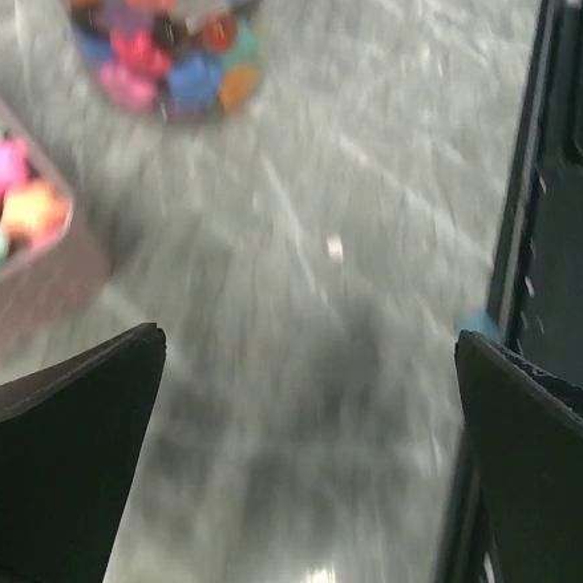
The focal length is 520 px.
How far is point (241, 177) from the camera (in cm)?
23.4
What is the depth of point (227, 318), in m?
0.211
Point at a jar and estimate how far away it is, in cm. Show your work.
Location: (165, 25)
Edge pixels: (73, 37), (256, 37)
Size in the image = 256 - 73 = 183 px
Physical size ~ 7.1 cm
Depth = focal length * physical size / size in the image = 520 * 7.1 / 183 = 20.2 cm
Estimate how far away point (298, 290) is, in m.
0.221
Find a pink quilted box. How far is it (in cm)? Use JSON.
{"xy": [49, 278], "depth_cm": 17.0}
